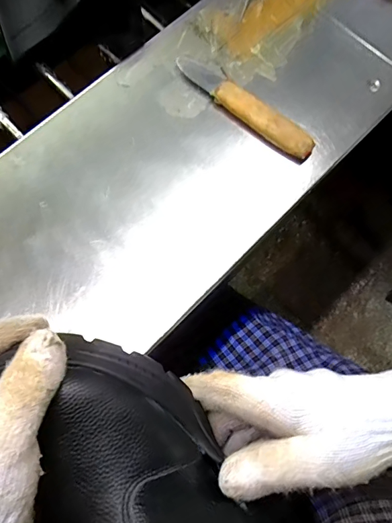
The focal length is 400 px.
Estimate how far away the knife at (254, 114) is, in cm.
39.9
